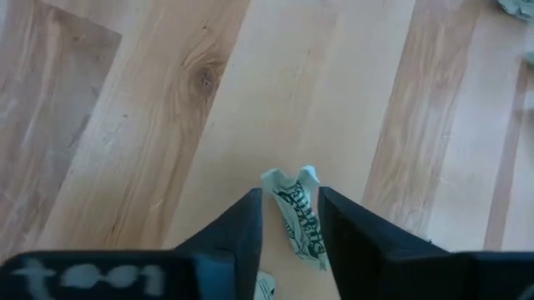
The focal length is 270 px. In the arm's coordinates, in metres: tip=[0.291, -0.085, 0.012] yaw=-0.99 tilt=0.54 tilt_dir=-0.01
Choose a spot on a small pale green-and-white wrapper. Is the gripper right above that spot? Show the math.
Small pale green-and-white wrapper: pixel (289, 190)
Spot straight below the gripper: (282, 197)
Gap right in the image ≈ 0.004 m
Gap up in the image ≈ 0.003 m
Image right, in the arm's axes = (cos(yaw), sin(yaw)) = (cos(-0.99), sin(-0.99)) = (0.549, -0.836)
Image up, in the arm's axes = (-sin(yaw), cos(yaw)) = (0.836, 0.549)
Move = gap right × image right + gap up × image up = 0.004 × (0.549, -0.836) + 0.003 × (0.836, 0.549) = (0.005, -0.002) m
New position = tip + move = (0.291, -0.085) + (0.005, -0.002) = (0.296, -0.087) m
Distance to move = √(0.005² + (-0.002)²) = 0.005 m
Lined up (within 0.02 m)? 0.005 < 0.02, so yes
